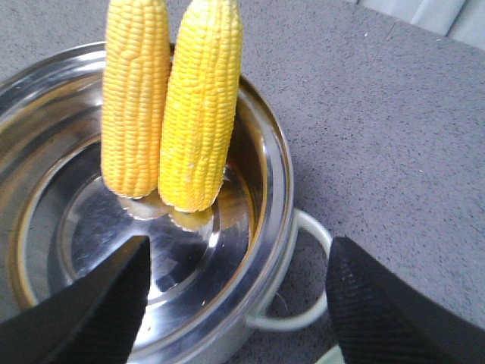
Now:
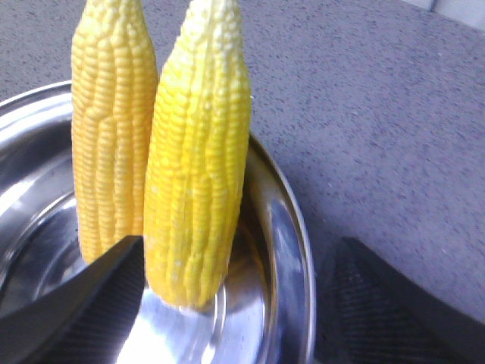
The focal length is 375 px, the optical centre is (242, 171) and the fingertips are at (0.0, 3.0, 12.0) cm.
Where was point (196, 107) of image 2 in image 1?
[210, 37]
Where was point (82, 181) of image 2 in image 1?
[114, 111]
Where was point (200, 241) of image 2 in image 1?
[208, 146]
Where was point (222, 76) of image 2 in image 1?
[227, 17]
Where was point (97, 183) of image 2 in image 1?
[126, 111]
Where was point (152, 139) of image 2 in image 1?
[174, 68]
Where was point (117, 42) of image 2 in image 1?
[146, 2]
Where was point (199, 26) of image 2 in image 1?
out of view
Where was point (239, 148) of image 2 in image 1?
[236, 71]
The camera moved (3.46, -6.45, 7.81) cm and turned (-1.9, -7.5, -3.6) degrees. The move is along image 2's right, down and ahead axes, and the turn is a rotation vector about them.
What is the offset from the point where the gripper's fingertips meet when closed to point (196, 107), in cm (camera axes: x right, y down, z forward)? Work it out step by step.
Same point in image 1: (210, 37)
Lens distortion: small
Corrected for the turn = (210, 37) rotated by (1.9, 7.5, 3.6) degrees = (268, 23)
Shift in y = 23 - 107 = -84 px
Pixels from centre = 23 - 171 = -148 px
Depth = (focal length * move down - pixels from centre * move ahead) / shift = (375 * (-6.45) - (-148) * 7.81) / (-84) = (-2418.75 - (-1155.88)) / (-84) = -1262.87 / (-84) = 15.0 cm
Right of the camera = (x - centre x) * depth / focal length = (196 - 242) * 15.0 / 375 = -1.8 cm
Down from the camera = (y - centre y) * depth / focal length = (107 - 171) * 15.0 / 375 = -2.6 cm
Offset = (right, down, depth) - fingertips = (-1.8, -2.6, 15.0) - (0.0, 3.0, 12.0) = (-1.8, -5.6, 3.0) cm
Would the fingertips close on that exact spot? no
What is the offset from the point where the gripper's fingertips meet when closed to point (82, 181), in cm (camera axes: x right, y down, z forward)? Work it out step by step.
Same point in image 1: (114, 111)
Lens distortion: small
Corrected for the turn = (114, 111) rotated by (1.9, 7.5, 3.6) degrees = (170, 94)
Shift in x = 170 - 82 = 88 px
Pixels from centre = 170 - 242 = -72 px
Depth = (focal length * move right - pixels from centre * move ahead) / shift = (375 * 3.46 - (-72) * 7.81) / 88 = (1297.5 - (-562.32)) / 88 = 1859.82 / 88 = 21.1 cm
Right of the camera = (x - centre x) * depth / focal length = (82 - 242) * 21.1 / 375 = -9.0 cm
Down from the camera = (y - centre y) * depth / focal length = (181 - 171) * 21.1 / 375 = 0.6 cm
Offset = (right, down, depth) - fingertips = (-9.0, 0.6, 21.1) - (0.0, 3.0, 12.0) = (-9.0, -2.4, 9.1) cm
Would the fingertips close on that exact spot? no
